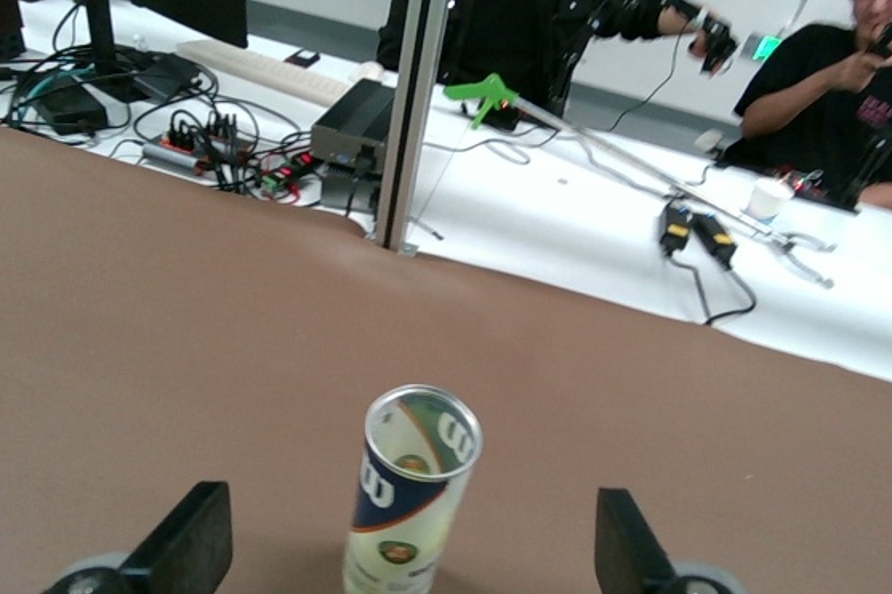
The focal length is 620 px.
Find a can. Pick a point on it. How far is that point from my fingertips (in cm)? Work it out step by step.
Where the fingertips would meet: at (414, 521), depth ~ 16.4 cm
Can: at (425, 439), depth ~ 44.5 cm
Forward = object depth - fingertip depth = 44.5 - 16.4 = 28.1 cm
Right of the fingertips ~ -1.0 cm
Down from the fingertips ~ 4.7 cm
Straight-line distance = sqrt(forward**2 + right**2 + down**2) = sqrt(28.1**2 + (-1.0)**2 + 4.7**2) = 28.5 cm
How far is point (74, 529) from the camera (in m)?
0.513
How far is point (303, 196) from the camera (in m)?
0.993
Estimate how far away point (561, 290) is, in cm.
91.7
